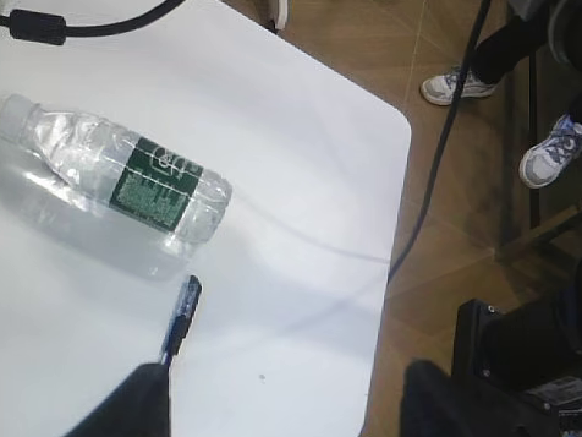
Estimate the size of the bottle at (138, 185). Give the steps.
Physical size ≈ 18.2 cm
Opposite edges: (0, 116), (217, 225)
Size in the image = √((217 − 0)² + (225 − 116)²) = 243 px
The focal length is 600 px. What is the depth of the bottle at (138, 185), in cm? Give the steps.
Depth = focal length × physical size ÷ size in the image = 600 × 18.2 ÷ 243 = 44.9 cm
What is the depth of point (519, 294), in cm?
206.5
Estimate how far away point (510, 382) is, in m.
0.56
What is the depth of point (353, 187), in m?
0.64
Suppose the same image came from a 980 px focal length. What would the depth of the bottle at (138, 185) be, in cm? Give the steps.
Depth = focal length × physical size ÷ size in the image = 980 × 18.2 ÷ 243 = 73.4 cm
